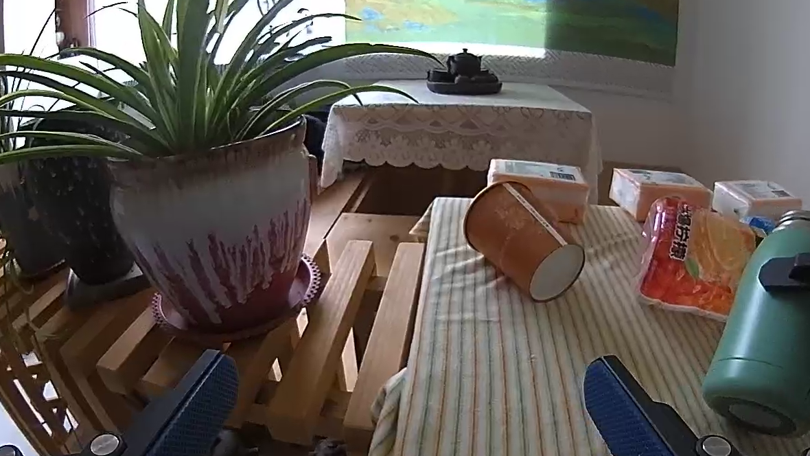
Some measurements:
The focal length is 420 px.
Query: If the box drawn around the green cylindrical metal cup @ (754, 376) is expanded until it covers the whole orange patterned paper cup @ (511, 227) too, which vertical edge of the box stays where it was, the right or left one?
Result: right
Query: Which way, rightward or leftward in the camera's view, must the green cylindrical metal cup @ (754, 376) be slid to knock into the whole orange patterned paper cup @ (511, 227)?
Result: leftward
